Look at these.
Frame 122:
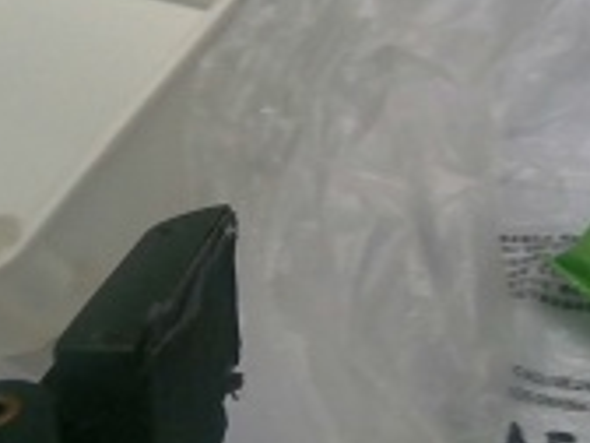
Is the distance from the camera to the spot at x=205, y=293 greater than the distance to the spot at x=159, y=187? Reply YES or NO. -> NO
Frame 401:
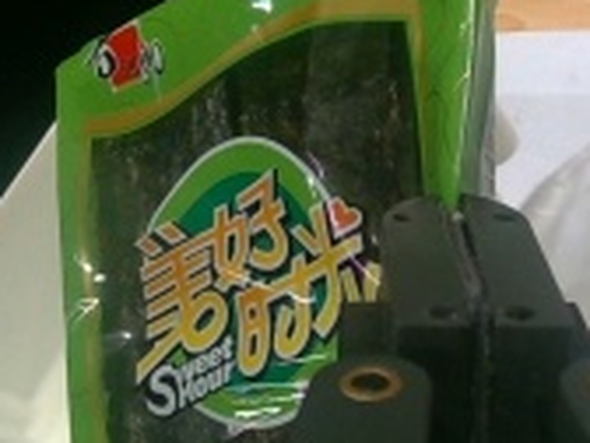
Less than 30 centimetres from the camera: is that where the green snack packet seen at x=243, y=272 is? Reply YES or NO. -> YES
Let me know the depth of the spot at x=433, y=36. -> 12.0 centimetres
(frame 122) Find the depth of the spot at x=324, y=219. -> 18.0 centimetres
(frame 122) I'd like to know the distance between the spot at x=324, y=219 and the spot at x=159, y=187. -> 8.4 centimetres
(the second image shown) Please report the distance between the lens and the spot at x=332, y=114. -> 14.0 centimetres
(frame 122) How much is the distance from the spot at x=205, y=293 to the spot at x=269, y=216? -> 9.4 centimetres
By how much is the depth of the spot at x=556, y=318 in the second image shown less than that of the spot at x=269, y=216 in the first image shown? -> 10.1 centimetres
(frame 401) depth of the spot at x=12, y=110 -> 120.1 centimetres
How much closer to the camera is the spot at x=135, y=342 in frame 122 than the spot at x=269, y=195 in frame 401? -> 8.3 centimetres
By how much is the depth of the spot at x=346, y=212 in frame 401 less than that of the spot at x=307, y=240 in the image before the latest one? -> 4.3 centimetres
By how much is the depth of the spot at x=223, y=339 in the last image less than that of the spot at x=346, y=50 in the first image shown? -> 3.4 centimetres
